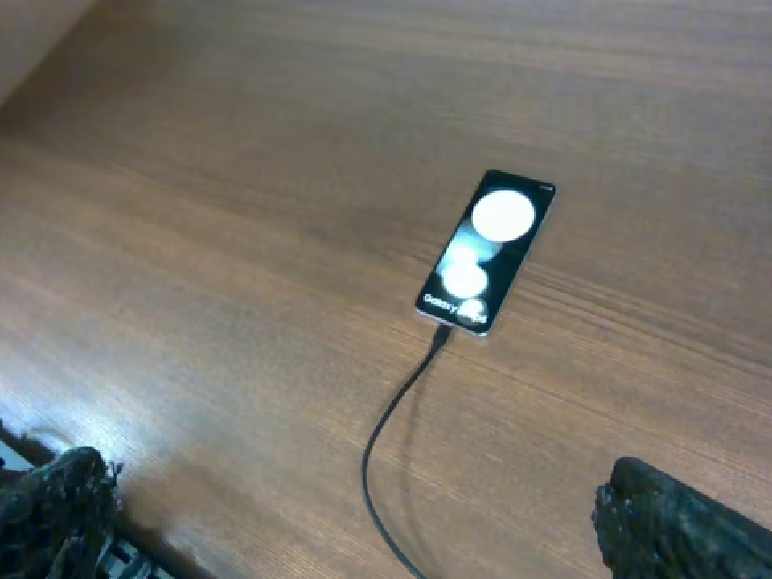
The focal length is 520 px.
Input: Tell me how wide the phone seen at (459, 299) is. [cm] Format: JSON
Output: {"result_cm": 6.9}
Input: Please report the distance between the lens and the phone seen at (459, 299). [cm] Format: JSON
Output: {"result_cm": 46.3}
